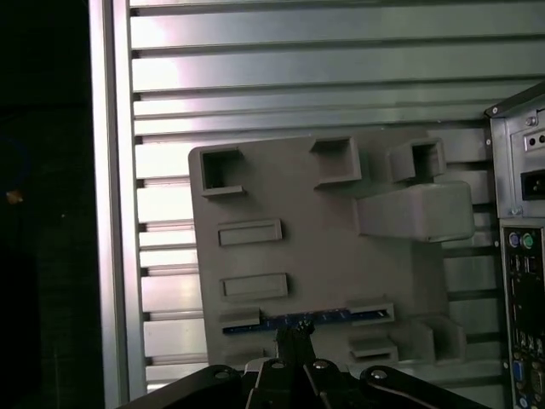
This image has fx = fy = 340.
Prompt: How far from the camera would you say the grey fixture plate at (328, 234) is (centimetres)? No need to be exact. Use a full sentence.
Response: From the look of it, the grey fixture plate at (328, 234) is 30 centimetres from the camera.

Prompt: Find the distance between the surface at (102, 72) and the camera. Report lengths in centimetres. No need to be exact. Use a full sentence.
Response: The camera sees the surface at (102, 72) at a depth of 31 centimetres.

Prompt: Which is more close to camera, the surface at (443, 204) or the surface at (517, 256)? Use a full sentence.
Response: From the camera's viewpoint, the closer of the surface at (443, 204) and the surface at (517, 256) is the surface at (443, 204).

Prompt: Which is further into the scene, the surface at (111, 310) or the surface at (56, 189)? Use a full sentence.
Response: Comparing the surface at (111, 310) with the surface at (56, 189), the object at greater depth is the surface at (56, 189).

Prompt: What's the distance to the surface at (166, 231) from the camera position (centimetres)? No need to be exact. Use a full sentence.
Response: Relative to the camera, the surface at (166, 231) sits at a depth of 30 centimetres.

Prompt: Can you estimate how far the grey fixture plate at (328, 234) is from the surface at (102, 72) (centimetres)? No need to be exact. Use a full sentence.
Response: From the surface at (102, 72) to the grey fixture plate at (328, 234) it is 25 centimetres.

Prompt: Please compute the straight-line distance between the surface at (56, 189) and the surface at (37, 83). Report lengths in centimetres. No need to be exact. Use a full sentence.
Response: The straight-line distance between the surface at (56, 189) and the surface at (37, 83) is 37 centimetres.

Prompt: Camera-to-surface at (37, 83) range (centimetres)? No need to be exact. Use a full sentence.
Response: The range from the camera to the surface at (37, 83) is 114 centimetres.

